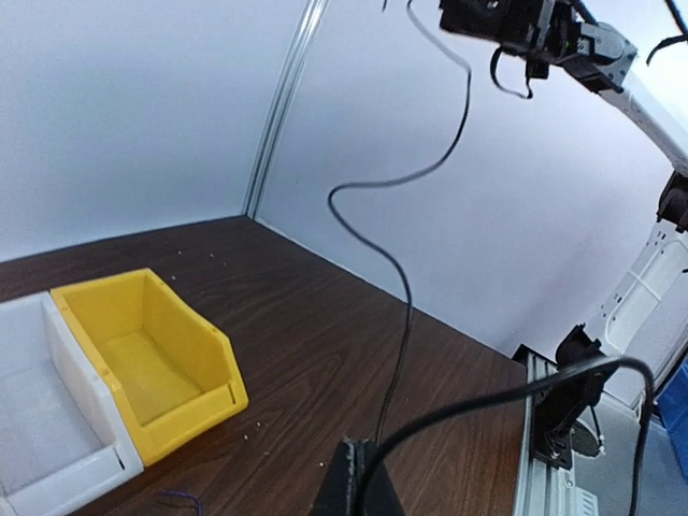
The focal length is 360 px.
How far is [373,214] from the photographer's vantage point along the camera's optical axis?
75.4 cm

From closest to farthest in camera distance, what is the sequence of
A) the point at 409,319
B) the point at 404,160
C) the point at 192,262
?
the point at 192,262 → the point at 409,319 → the point at 404,160

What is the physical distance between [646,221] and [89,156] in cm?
96.7

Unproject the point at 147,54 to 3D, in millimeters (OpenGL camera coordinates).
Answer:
(-332, 347, -450)

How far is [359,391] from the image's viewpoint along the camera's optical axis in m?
0.424

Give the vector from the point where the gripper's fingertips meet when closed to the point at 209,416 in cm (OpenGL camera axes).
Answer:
(-12.4, -7.2, -18.1)

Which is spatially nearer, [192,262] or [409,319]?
[192,262]

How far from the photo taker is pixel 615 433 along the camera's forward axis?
47.8 centimetres

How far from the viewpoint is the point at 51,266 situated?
15.55 inches

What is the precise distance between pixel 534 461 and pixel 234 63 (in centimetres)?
84.2

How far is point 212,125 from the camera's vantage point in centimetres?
65.4

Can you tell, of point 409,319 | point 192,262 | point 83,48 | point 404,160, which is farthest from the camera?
point 404,160

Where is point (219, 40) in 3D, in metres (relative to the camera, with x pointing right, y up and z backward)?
(-0.250, 0.428, -0.554)

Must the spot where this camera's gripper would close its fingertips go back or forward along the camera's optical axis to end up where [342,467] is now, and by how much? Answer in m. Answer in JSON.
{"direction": "back", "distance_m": 0.017}

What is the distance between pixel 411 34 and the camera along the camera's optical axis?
0.632 m

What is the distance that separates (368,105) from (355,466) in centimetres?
74.2

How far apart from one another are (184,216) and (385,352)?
0.503m

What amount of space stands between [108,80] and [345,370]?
1.831 ft

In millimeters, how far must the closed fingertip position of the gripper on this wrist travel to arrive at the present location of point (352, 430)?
293

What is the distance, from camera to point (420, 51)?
633mm

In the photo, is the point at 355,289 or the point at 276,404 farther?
the point at 355,289

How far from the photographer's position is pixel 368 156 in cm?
73.4

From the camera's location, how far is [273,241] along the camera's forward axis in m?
0.751

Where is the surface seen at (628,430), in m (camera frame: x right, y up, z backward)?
(0.514, -0.302, -0.496)

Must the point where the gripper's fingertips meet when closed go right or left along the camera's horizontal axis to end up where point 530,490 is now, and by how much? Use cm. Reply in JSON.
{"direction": "right", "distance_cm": 20.6}

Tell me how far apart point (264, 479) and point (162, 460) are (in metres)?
0.090

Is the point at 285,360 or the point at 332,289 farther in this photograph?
the point at 332,289
